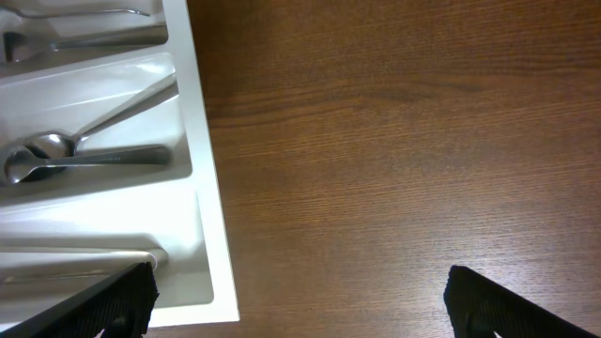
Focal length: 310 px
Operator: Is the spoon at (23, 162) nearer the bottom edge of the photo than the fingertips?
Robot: No.
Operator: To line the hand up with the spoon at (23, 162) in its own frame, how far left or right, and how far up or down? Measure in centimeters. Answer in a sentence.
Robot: The in-plane displacement from the gripper axis to the spoon at (23, 162) amounts to 27.1 centimeters left and 4.8 centimeters down.
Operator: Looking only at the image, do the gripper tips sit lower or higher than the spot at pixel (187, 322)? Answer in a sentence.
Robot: The gripper tips are higher in the image.
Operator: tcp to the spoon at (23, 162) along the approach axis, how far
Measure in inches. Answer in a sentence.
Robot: To be level with the spoon at (23, 162), the gripper must still advance 7.8 inches.
